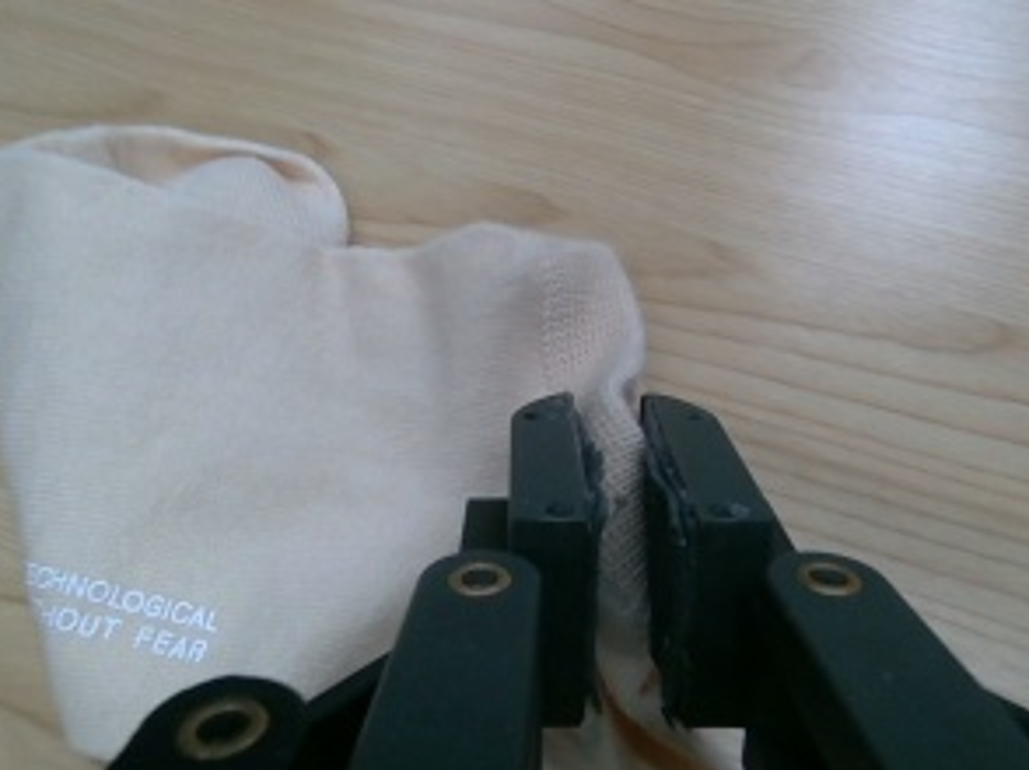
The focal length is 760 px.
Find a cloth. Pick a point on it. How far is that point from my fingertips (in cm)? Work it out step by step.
Where the fingertips would meet: pixel (608, 463), depth ~ 11.2 cm
Cloth: pixel (264, 379), depth ~ 10.6 cm
Forward = object depth - fingertip depth = 10.6 - 11.2 = -0.6 cm
Right of the fingertips ~ -4.8 cm
Down from the fingertips ~ -1.2 cm
Straight-line distance = sqrt(forward**2 + right**2 + down**2) = sqrt((-0.6)**2 + (-4.8)**2 + (-1.2)**2) = 5.0 cm
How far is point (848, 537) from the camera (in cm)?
11.3
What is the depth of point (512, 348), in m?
0.107
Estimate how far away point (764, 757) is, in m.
0.073
